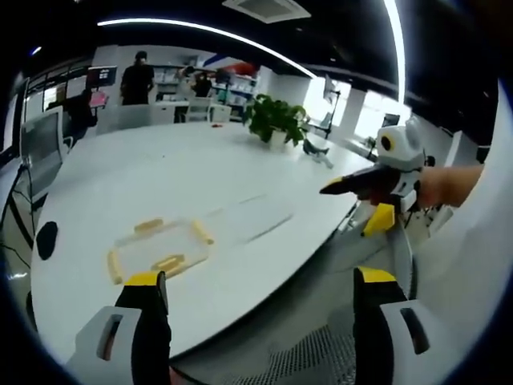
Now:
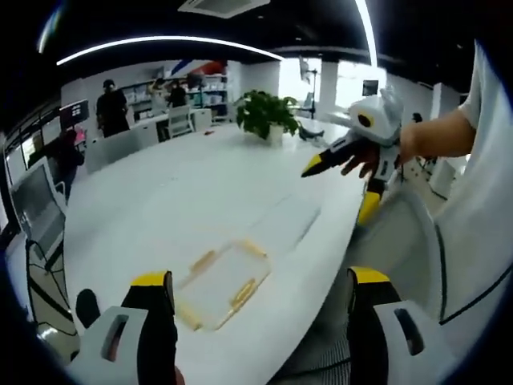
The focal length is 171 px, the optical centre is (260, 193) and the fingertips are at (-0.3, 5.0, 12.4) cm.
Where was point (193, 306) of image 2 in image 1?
[122, 263]
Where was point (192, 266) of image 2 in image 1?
[137, 226]
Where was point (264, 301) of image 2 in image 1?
[189, 283]
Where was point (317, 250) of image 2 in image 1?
[270, 253]
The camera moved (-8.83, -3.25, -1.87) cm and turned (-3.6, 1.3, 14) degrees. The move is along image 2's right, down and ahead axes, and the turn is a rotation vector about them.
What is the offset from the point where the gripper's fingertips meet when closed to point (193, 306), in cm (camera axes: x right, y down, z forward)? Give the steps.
In image 1: (122, 263)
Lens distortion: too large to triangulate
Depth ≈ 22.7 cm
Right of the camera ≈ -11.6 cm
Down from the camera ≈ 19.3 cm
From the fingertips = (right, down, depth) − fingertips = (-11.6, 19.3, 22.7) − (-0.3, 5.0, 12.4) = (-11.3, 14.3, 10.3) cm
Between the fingers? no
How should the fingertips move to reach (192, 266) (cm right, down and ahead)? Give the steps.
In image 1: (137, 226)
Lens distortion: too large to triangulate
Depth ≈ 27.2 cm
Right of the camera ≈ -12.4 cm
Down from the camera ≈ 13.3 cm
From the fingertips = (right, down, depth) − fingertips = (-12.4, 13.3, 27.2) − (-0.3, 5.0, 12.4) = (-12.1, 8.3, 14.8) cm
Between the fingers? no
